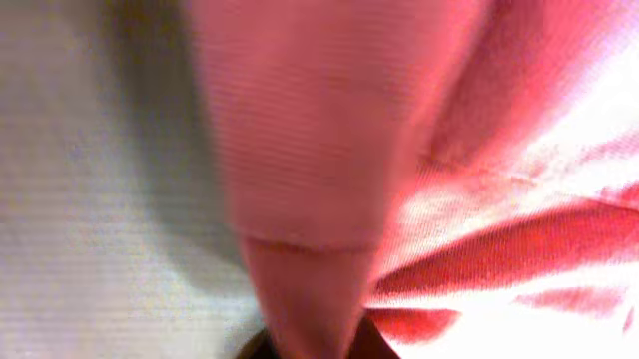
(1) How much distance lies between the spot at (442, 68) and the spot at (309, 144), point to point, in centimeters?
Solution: The distance is about 3.2 cm.
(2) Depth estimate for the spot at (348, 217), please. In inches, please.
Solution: 3.2 in or so.
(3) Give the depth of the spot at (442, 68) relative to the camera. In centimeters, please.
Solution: Depth: 6.7 cm.
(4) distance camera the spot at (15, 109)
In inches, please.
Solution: It's roughly 2.8 in from the lens.
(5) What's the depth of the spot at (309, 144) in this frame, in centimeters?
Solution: Approximately 7.3 cm.
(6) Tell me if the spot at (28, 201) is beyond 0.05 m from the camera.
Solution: Yes.
